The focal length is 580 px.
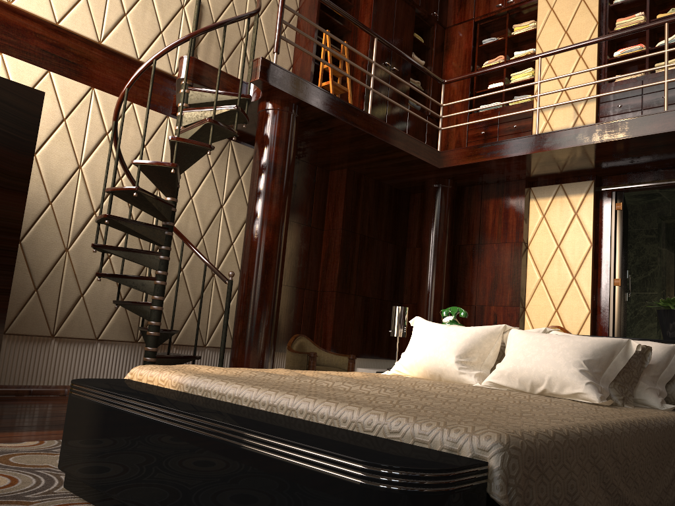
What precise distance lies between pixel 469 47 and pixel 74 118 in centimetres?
428

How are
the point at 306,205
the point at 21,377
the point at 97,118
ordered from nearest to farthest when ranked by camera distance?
the point at 21,377 → the point at 97,118 → the point at 306,205

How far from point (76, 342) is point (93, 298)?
318 millimetres

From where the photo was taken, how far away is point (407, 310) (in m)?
3.49

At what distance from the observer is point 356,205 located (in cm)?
582

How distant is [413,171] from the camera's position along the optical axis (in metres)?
5.66

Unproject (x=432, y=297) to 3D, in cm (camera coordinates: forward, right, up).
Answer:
(564, 92, -43)

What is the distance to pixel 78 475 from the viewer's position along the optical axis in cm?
168

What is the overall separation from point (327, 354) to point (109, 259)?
6.32ft

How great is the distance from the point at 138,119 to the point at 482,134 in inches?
139

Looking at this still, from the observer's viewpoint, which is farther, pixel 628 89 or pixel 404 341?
pixel 404 341

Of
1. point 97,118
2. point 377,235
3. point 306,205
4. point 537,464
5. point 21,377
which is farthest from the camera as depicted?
point 377,235

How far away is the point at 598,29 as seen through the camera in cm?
545

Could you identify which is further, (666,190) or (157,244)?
(666,190)

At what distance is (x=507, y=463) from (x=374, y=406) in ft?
1.28

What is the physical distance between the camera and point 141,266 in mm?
4376

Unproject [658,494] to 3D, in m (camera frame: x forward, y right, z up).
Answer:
(1.73, 0.95, -0.71)

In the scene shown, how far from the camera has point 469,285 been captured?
5.80m

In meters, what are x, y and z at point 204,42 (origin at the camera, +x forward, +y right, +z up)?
(4.86, -1.10, 1.75)

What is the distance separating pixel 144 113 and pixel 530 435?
4000mm

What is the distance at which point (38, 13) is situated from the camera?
390 cm

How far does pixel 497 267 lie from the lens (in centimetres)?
562

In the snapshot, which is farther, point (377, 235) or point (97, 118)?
point (377, 235)
